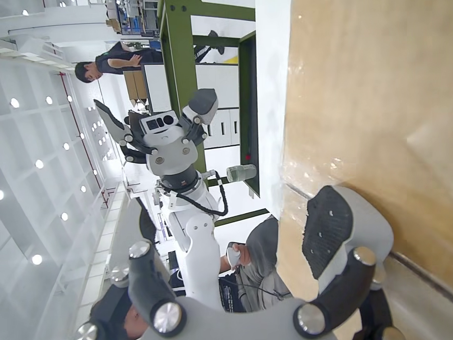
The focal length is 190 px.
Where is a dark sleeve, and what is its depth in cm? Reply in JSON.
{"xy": [262, 241], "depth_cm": 64.7}
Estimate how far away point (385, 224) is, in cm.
7.5
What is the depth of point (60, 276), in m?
3.998
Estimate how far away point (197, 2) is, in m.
0.388
